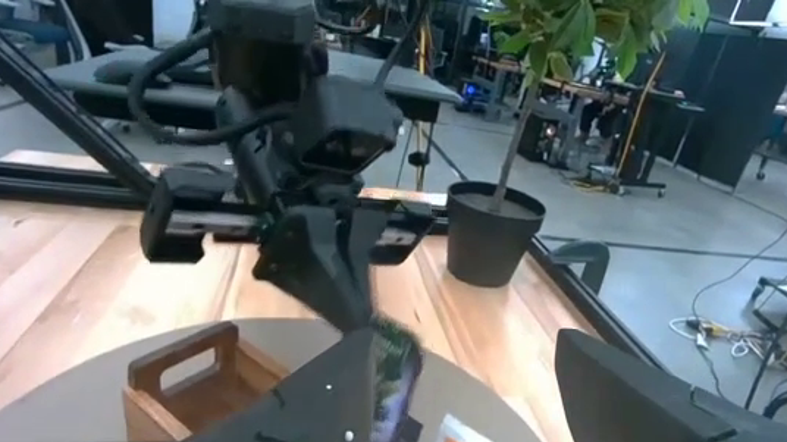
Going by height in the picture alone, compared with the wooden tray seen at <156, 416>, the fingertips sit higher.
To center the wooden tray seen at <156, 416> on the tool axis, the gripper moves 15.8 centimeters left and 11.0 centimeters down.
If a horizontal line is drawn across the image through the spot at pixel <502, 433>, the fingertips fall above it.
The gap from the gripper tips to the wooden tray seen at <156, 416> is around 22.5 centimeters.
